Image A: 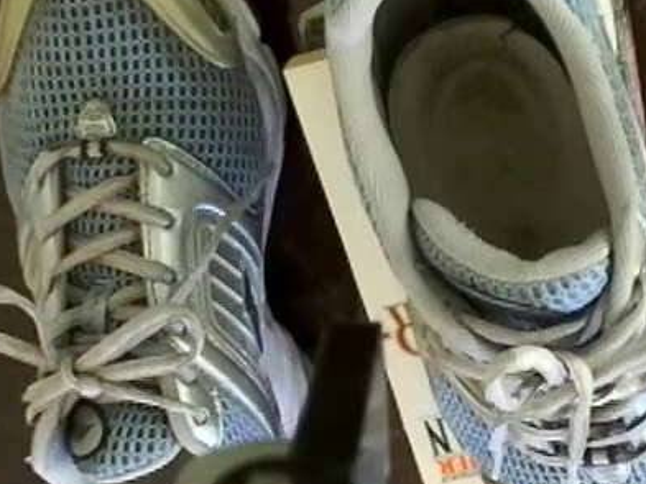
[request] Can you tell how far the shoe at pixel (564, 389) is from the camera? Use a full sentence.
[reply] From the lens, the shoe at pixel (564, 389) is about 12.5 inches away.
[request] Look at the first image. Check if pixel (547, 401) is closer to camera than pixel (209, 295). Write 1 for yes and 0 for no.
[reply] 1
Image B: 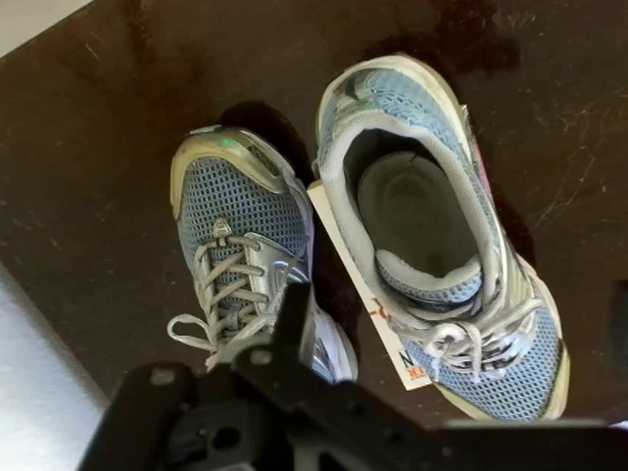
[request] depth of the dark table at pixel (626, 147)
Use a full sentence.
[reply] The z-distance from the camera to the dark table at pixel (626, 147) is 14.3 inches.
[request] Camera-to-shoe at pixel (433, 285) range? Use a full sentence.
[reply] Measured from the camera, the shoe at pixel (433, 285) is 10.5 inches away.
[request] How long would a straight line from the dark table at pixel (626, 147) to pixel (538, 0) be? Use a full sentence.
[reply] The distance from the dark table at pixel (626, 147) to pixel (538, 0) is 4.7 inches.
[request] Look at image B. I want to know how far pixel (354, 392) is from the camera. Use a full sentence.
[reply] Relative to the camera, pixel (354, 392) sits at a depth of 3.7 inches.
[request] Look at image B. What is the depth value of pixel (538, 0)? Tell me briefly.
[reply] Looking through the camera, pixel (538, 0) is about 13.3 inches away.
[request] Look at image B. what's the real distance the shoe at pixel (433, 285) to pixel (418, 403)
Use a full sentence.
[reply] From the shoe at pixel (433, 285) to pixel (418, 403) it is 10.7 inches.
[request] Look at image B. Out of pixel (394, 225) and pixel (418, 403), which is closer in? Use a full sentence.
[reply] Pixel (394, 225) and pixel (418, 403) differ in depth, and the closer of them is pixel (394, 225).
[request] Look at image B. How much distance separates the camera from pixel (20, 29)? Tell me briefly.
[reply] The distance from the camera to pixel (20, 29) is 17.1 inches.
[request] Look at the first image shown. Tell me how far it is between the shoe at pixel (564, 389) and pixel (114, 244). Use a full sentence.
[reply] The segment joining the shoe at pixel (564, 389) and pixel (114, 244) has a length of 6.6 inches.
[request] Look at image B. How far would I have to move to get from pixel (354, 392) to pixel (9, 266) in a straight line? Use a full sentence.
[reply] A straight line from pixel (354, 392) to pixel (9, 266) would be 20.3 inches long.
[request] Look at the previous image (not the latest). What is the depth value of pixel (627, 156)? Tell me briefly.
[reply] Pixel (627, 156) has a depth from the camera of 11.9 inches.
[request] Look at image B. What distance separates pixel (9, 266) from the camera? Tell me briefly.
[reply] The distance between the lens and pixel (9, 266) is 20.7 inches.
